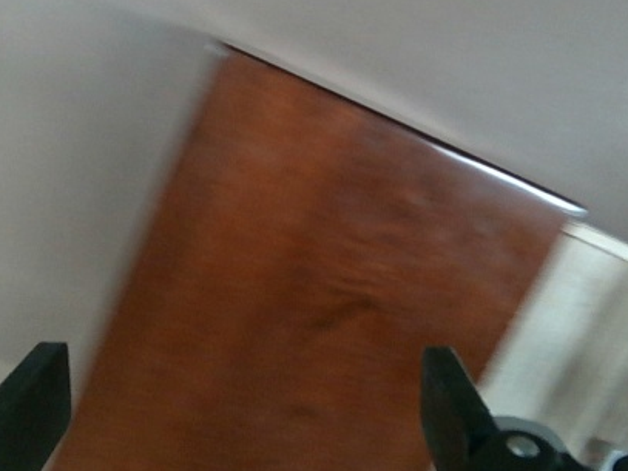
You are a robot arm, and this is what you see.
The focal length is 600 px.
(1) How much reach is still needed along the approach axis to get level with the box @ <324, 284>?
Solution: 231 mm
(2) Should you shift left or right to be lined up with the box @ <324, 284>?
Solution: right
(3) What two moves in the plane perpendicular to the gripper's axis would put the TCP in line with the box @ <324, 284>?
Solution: 38 mm to the right and 48 mm down
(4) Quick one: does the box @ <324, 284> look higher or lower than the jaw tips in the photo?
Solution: higher
